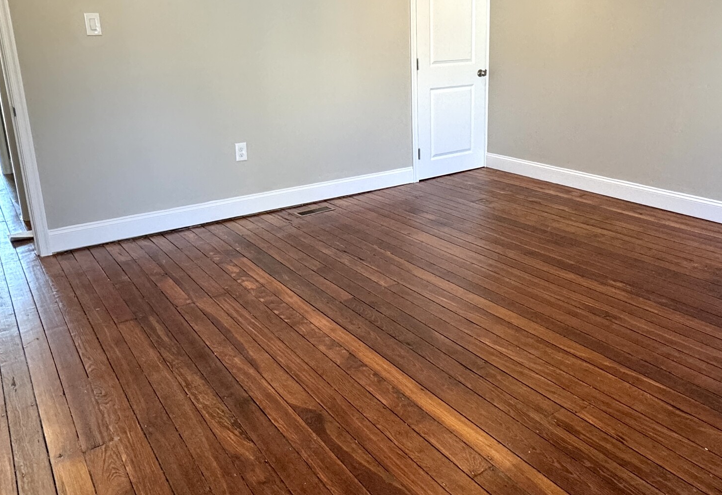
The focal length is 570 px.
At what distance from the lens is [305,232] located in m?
4.01

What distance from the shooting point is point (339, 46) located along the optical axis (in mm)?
4447

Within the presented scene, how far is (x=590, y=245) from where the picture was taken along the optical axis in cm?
355

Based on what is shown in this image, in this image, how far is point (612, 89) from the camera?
4.26 metres

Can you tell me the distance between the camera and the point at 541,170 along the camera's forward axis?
5.02 meters

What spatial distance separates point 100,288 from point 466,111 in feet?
11.5

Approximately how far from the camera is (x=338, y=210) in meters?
4.47

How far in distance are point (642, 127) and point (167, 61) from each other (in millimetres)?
3414

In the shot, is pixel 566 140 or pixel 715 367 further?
pixel 566 140

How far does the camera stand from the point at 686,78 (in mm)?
3768

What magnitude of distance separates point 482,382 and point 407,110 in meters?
3.19

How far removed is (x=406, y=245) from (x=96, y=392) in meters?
1.97

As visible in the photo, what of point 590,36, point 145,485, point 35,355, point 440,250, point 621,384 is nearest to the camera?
point 145,485

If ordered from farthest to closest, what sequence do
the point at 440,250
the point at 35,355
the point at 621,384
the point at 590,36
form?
the point at 590,36
the point at 440,250
the point at 35,355
the point at 621,384

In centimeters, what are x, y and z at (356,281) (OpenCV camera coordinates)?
(-2, 18, 318)

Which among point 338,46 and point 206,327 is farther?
point 338,46

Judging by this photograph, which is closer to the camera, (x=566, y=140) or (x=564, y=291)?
(x=564, y=291)

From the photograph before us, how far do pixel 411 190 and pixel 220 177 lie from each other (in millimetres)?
1610

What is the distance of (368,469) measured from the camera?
1.84 m

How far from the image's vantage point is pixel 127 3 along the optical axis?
3.61 metres

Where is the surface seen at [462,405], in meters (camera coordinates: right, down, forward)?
(0.38, 0.57, 2.11)

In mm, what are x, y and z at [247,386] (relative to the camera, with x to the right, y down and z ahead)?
(-436, 535, 2302)

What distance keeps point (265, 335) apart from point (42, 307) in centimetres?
127
